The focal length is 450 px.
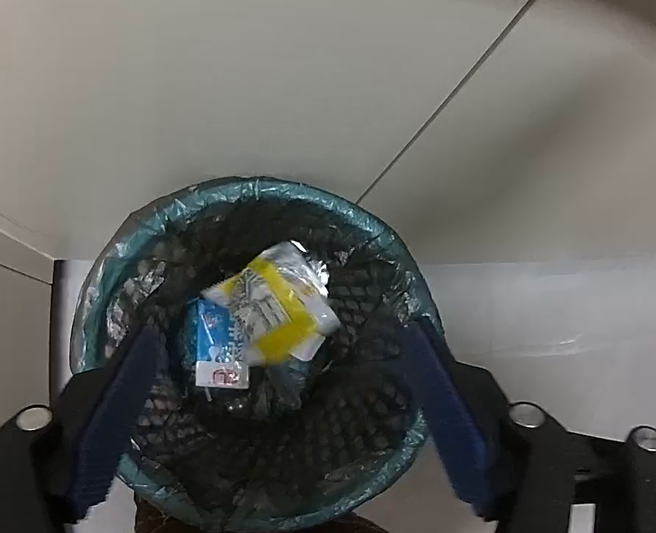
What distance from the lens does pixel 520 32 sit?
18.1cm

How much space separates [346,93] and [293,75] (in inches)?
1.38

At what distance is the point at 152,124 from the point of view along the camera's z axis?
25.6 centimetres

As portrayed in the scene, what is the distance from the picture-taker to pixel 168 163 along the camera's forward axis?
319 millimetres

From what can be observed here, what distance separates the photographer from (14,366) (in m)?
0.494

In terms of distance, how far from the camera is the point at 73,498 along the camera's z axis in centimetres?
5.9

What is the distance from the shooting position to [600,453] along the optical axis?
2.88 inches

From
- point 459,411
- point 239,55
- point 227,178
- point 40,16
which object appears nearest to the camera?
point 459,411

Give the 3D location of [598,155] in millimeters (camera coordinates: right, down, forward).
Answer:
(227, -85, 321)

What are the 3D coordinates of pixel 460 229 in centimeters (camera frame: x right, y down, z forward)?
(16.3, -4.3, 53.8)

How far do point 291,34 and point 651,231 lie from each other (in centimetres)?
65.1

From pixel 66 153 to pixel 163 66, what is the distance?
13.9cm

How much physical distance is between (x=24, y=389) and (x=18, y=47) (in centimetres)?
54.2

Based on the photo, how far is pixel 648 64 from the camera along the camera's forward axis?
0.193m

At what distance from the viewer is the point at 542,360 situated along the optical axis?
0.813 m

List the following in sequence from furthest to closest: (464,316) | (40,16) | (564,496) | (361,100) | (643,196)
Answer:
1. (464,316)
2. (643,196)
3. (361,100)
4. (40,16)
5. (564,496)

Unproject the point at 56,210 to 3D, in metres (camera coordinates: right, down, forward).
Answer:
(-0.285, -0.054, 0.415)

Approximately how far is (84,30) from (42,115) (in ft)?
0.316

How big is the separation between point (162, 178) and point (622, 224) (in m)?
0.567

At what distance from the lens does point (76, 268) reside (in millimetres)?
697

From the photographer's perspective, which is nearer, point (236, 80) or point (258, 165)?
point (236, 80)

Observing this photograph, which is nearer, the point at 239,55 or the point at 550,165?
the point at 239,55

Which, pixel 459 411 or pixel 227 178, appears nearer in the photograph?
pixel 459 411
